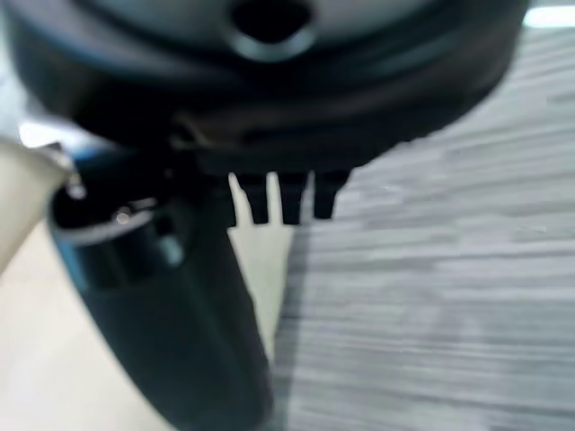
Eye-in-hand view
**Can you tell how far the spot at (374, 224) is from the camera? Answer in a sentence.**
The estimated depth of the spot at (374, 224) from the camera is 75.0 cm.

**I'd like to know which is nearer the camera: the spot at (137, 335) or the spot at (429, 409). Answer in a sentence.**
In this photo, of the spot at (137, 335) and the spot at (429, 409), the one closer to the camera is the spot at (137, 335).

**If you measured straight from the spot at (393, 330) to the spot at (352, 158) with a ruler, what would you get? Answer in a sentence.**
The estimated distance from the spot at (352, 158) to the spot at (393, 330) is 61.5 cm.

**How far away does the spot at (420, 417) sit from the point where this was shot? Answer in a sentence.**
The spot at (420, 417) has a depth from the camera of 49.4 cm.

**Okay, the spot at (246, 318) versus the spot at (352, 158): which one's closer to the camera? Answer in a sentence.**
In the comparison between the spot at (246, 318) and the spot at (352, 158), the closer to the camera is the spot at (352, 158).

